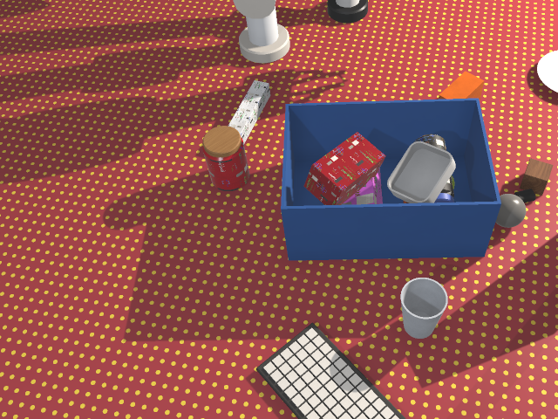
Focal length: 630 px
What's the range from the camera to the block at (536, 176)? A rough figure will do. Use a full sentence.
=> The block at (536, 176) has a depth from the camera of 1.2 m.
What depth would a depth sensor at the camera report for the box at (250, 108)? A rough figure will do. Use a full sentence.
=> From the lens, the box at (250, 108) is about 1.4 m away.
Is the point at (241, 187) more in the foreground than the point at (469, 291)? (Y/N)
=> N.
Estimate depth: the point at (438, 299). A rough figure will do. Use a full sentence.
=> From the lens, the point at (438, 299) is about 1.1 m away.
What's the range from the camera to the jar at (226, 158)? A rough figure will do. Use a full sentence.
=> The jar at (226, 158) is at a depth of 1.3 m.
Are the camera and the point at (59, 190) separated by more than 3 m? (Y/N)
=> N.
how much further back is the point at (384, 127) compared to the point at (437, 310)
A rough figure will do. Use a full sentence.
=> The distance from the camera to the point at (384, 127) exceeds that to the point at (437, 310) by 0.2 m.
